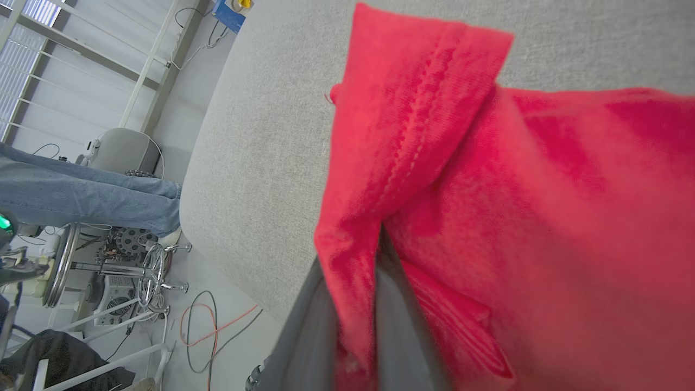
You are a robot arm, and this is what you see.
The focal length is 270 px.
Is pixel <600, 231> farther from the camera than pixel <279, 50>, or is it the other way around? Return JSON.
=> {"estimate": "pixel <279, 50>"}
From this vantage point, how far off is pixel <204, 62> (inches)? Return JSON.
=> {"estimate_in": 69.5}
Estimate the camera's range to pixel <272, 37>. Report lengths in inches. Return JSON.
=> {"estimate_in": 13.7}
